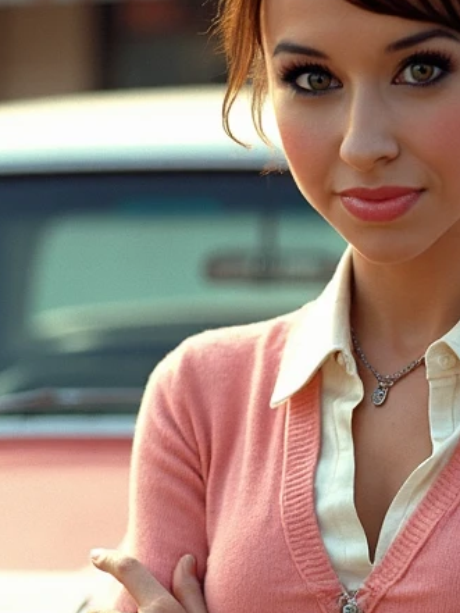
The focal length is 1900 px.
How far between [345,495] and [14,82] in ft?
47.3

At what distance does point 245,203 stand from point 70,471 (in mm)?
669

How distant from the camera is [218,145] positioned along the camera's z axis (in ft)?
11.4

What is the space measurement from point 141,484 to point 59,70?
1381 cm

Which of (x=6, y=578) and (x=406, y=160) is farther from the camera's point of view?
(x=6, y=578)

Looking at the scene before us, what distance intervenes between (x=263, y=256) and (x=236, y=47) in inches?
64.5

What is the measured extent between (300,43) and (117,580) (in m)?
0.56

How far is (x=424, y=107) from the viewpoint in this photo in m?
1.66

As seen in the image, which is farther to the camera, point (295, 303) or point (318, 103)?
point (295, 303)

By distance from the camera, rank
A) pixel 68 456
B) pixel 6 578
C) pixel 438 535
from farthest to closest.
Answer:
pixel 68 456
pixel 6 578
pixel 438 535

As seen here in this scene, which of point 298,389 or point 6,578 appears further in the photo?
point 6,578

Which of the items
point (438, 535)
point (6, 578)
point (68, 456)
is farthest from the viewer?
point (68, 456)

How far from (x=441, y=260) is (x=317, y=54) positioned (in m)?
0.23

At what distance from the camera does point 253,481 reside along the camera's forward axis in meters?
1.78

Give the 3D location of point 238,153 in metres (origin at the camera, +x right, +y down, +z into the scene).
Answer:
(0.02, -0.27, 3.42)

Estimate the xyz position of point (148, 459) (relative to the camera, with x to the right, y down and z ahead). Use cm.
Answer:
(-8, 15, 186)

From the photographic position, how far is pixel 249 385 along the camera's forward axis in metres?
1.86

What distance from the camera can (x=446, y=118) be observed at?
1656 millimetres

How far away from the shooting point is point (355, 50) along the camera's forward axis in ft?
5.43

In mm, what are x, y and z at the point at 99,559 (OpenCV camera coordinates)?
(-128, 248, 1859)

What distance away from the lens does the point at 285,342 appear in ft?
6.18

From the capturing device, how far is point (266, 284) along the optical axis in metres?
3.51

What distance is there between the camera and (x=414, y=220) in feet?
5.51
